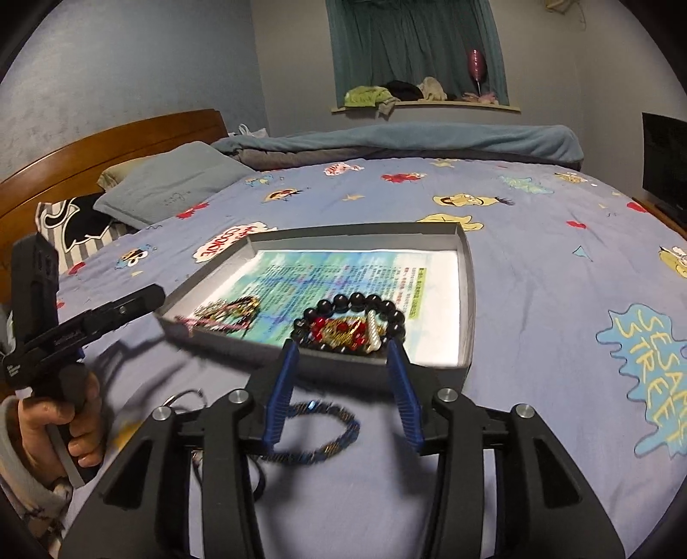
For this image, is the camera closer to the surface at (547, 276) or not, when compared with the surface at (456, 410)? (yes/no)

No

Calculate the distance from the surface at (161, 220) to the surface at (547, 276).

94.0 centimeters

I'd like the distance from the camera to the surface at (286, 281).

29.3 centimeters

Give me the depth of the surface at (551, 382).

12.0 centimeters

The surface at (456, 410) from the surface at (180, 382), distance?

20.9 centimeters

At what distance from the camera does the surface at (202, 193) appear?

86.2 centimeters

